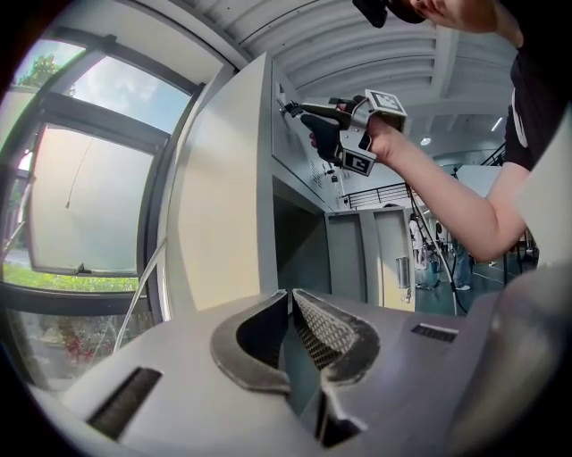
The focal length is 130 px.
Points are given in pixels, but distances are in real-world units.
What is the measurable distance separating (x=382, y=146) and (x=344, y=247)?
0.266m

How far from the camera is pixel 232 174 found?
0.160 m

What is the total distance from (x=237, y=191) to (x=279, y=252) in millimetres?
337

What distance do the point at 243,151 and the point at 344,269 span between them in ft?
1.182

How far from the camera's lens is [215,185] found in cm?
18.2

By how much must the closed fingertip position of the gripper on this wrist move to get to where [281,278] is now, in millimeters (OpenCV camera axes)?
(-31, 125, 338)

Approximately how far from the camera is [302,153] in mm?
274

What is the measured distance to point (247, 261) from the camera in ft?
0.417

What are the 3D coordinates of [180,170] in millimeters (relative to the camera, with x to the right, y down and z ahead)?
(-354, -186, 355)

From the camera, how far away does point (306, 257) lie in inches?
16.15

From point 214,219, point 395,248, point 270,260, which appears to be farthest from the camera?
point 395,248

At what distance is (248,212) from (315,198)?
19.7 centimetres

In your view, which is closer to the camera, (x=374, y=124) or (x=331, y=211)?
(x=374, y=124)

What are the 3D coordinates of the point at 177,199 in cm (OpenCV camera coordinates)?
(-31.2, -7.9, 31.6)

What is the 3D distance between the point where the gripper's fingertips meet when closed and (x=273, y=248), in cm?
4.9

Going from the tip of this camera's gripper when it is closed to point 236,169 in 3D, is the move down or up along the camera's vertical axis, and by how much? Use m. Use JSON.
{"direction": "up", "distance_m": 0.128}

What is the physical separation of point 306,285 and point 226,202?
13.70 inches

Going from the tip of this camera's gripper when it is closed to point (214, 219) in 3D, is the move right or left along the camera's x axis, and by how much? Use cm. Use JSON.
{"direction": "left", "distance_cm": 10.9}

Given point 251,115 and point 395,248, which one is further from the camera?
point 395,248

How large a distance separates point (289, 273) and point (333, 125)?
42.3 centimetres

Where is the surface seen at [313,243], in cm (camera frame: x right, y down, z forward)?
(7.7, 4.8, 40.3)

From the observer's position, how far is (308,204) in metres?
0.287

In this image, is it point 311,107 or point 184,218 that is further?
point 184,218

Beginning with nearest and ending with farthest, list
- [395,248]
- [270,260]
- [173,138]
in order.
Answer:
[270,260] < [395,248] < [173,138]

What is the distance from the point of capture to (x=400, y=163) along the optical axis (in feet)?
0.553

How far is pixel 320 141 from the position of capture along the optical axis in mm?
242

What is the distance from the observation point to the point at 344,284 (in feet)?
1.124
